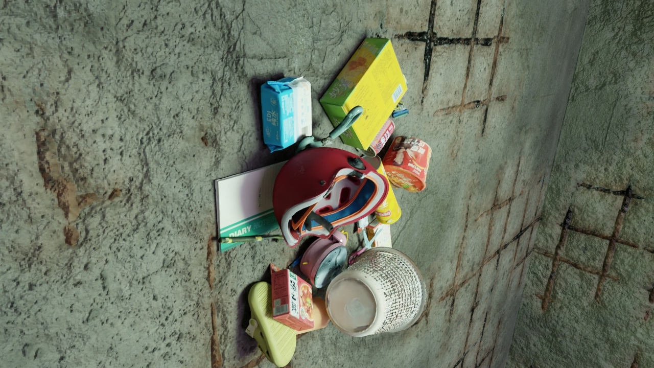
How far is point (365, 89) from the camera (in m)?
1.045
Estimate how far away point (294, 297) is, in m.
1.012
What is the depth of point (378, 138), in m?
1.121
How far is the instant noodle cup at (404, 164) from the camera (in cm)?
125.3
